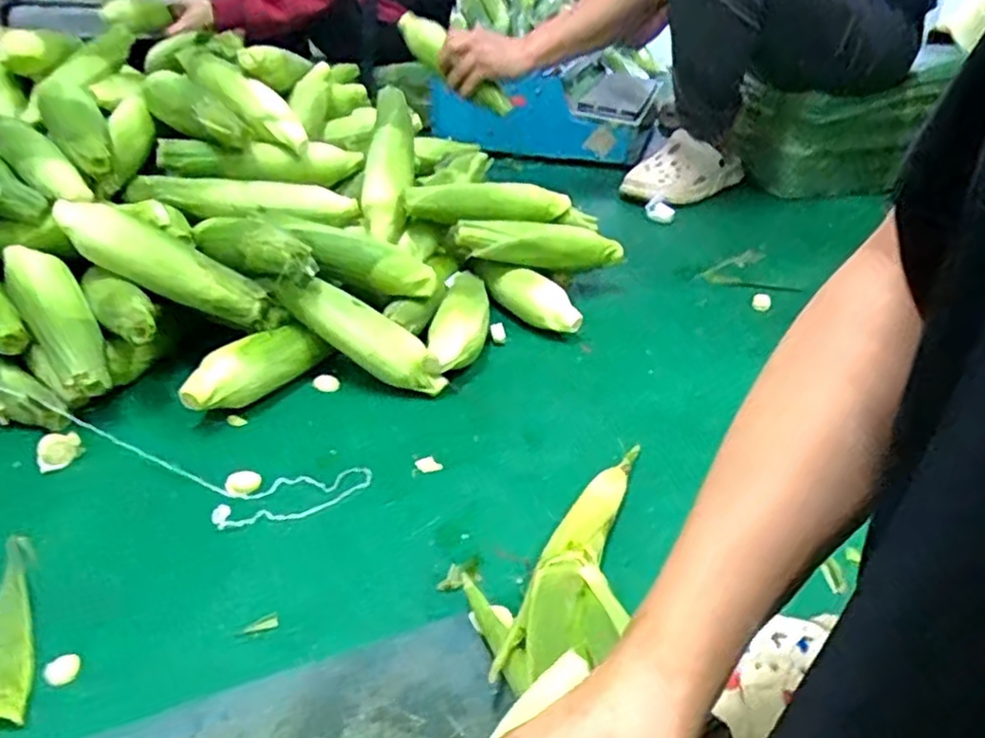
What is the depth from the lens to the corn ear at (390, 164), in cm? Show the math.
Opposite edges: (403, 93), (377, 239)
Physical span across the view ≈ 18.7 cm
Span in pixels = sqrt((403 - 377)^2 + (239 - 93)^2) = 148 px
Focal length ≈ 730 px
Distance from the camera = focal length * physical span / span in pixels = 730 * 18.7 / 148 = 92.2 cm
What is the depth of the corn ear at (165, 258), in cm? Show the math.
Opposite edges: (52, 208), (276, 323)
Physical span across the view ≈ 26.0 cm
Span in pixels = sqrt((276 - 52)^2 + (323 - 208)^2) = 252 px
Distance from the camera = focal length * physical span / span in pixels = 730 * 26.0 / 252 = 75.3 cm
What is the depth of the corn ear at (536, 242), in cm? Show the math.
Opposite edges: (448, 240), (624, 252)
Physical span across the view ≈ 22.9 cm
Span in pixels = sqrt((624 - 448)^2 + (252 - 240)^2) = 176 px
Distance from the camera = focal length * physical span / span in pixels = 730 * 22.9 / 176 = 95.0 cm
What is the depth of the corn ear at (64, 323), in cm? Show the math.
Opposite edges: (22, 246), (87, 398)
Physical span across the view ≈ 16.4 cm
Span in pixels = sqrt((87 - 22)^2 + (398 - 246)^2) = 165 px
Distance from the camera = focal length * physical span / span in pixels = 730 * 16.4 / 165 = 72.6 cm
